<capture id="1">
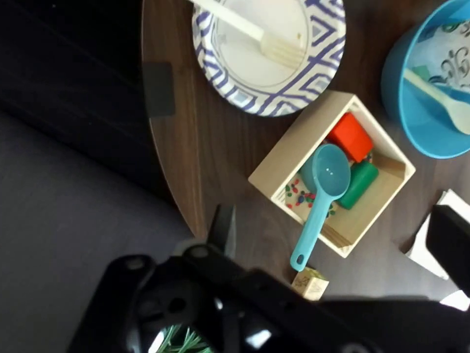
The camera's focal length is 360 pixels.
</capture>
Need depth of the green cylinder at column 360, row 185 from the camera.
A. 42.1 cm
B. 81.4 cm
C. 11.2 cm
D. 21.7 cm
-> A
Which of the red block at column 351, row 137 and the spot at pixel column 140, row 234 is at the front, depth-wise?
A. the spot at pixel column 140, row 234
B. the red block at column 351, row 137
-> B
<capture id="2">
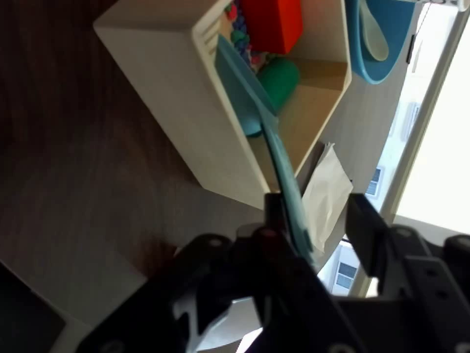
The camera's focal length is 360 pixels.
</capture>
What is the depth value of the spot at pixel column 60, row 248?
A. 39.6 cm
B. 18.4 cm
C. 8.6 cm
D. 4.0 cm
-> B
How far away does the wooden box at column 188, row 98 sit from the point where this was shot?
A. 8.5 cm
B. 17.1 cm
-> B
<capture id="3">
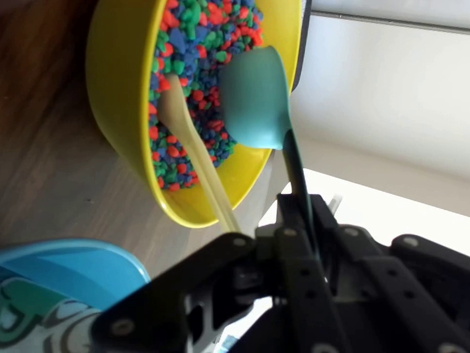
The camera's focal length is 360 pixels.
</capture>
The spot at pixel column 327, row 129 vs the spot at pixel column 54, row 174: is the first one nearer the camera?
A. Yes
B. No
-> B
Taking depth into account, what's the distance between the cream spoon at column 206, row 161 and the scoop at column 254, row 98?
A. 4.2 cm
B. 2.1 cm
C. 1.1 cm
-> A
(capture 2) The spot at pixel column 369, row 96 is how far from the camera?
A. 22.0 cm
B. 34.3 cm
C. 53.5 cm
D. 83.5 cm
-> C
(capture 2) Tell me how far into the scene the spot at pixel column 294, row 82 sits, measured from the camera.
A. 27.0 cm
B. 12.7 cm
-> A
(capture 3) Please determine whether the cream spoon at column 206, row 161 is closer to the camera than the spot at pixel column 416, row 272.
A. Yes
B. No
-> B
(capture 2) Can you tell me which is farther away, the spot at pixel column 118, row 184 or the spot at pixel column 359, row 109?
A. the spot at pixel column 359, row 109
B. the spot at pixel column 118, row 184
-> A
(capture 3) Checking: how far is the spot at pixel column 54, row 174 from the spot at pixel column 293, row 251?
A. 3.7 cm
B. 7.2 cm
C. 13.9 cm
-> C
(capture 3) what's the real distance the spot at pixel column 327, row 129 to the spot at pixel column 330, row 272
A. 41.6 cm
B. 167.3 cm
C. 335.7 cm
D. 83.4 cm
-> B
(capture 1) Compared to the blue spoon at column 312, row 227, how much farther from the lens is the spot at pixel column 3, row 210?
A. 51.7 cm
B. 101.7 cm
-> A
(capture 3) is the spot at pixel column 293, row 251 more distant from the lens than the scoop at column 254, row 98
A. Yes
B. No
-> B
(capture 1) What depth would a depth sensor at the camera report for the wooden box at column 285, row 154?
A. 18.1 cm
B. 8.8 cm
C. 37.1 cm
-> C
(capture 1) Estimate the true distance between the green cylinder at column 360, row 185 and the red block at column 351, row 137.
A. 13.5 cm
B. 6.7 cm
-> B
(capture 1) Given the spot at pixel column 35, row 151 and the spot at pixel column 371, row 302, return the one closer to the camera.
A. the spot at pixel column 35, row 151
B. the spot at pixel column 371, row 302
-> B
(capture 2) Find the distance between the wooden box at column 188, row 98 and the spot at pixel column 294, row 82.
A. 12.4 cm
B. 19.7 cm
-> A
